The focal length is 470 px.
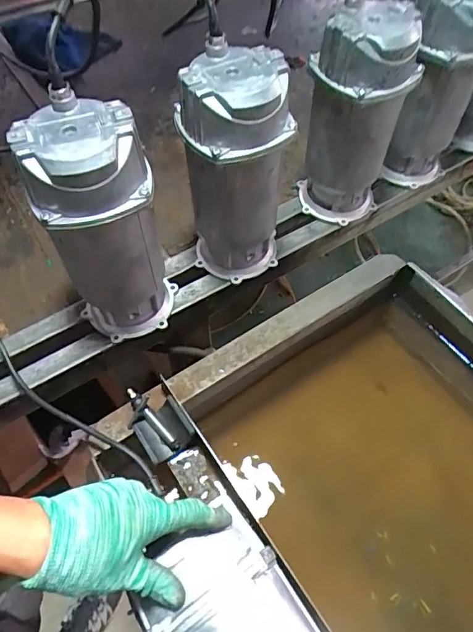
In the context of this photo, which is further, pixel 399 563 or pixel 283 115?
pixel 399 563

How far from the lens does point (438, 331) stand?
778 mm

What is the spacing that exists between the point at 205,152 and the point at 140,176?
9.1cm

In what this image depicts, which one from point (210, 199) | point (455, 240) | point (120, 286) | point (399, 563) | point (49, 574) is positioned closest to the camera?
point (49, 574)

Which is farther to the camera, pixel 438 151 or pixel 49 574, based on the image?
pixel 438 151

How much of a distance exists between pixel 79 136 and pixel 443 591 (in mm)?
757

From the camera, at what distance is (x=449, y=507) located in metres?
0.726

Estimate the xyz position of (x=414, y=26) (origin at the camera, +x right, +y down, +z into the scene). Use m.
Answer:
(0.217, -0.352, 0.569)

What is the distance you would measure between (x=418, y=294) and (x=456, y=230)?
4.372ft

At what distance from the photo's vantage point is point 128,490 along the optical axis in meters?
0.386

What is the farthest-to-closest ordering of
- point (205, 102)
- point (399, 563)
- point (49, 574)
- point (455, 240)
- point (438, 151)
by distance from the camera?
point (455, 240), point (438, 151), point (399, 563), point (205, 102), point (49, 574)

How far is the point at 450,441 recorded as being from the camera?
30.31 inches

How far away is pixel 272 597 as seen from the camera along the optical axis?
404 millimetres

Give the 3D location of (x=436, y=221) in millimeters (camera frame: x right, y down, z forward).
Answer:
(831, -392, 1937)

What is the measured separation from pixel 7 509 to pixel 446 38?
76.3cm

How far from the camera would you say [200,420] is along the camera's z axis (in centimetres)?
68.4

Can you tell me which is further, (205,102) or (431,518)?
(431,518)

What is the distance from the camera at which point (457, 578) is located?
67.6 centimetres

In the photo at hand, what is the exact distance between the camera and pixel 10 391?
622mm

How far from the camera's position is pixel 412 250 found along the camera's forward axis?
6.099 ft

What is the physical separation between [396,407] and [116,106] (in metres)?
0.635

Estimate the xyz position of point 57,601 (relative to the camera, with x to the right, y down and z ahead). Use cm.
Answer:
(-44.6, 71.0, 116.1)

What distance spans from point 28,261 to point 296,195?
47.4 cm
